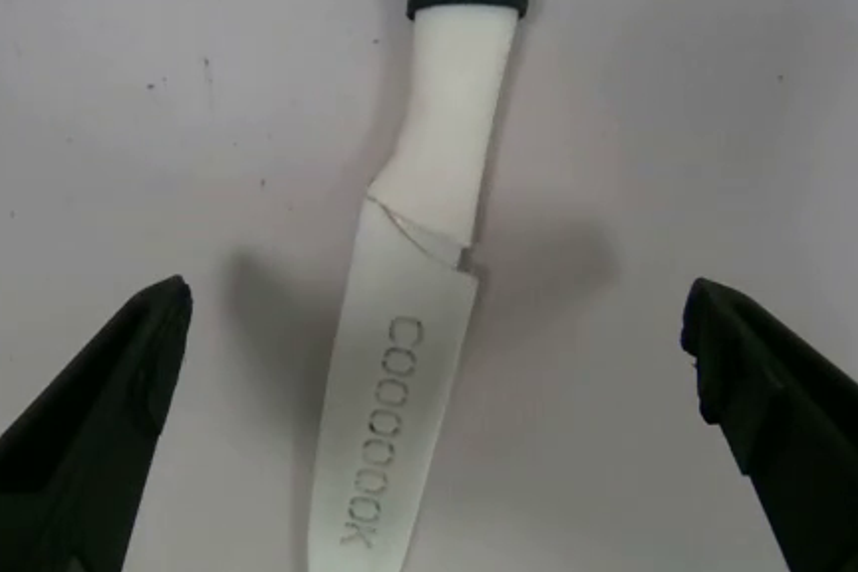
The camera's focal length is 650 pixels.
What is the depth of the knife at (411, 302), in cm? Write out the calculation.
True size ~ 2.6 cm
Endpoints: (347, 289), (469, 314)
Size in the image = sqrt((469 - 347)**2 + (314 - 289)**2) = 125 px
Distance = focal length * true size / size in the image = 650 * 2.6 / 125 = 13.5 cm
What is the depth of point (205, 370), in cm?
14.9
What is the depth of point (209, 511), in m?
0.161
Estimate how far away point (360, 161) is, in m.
0.133
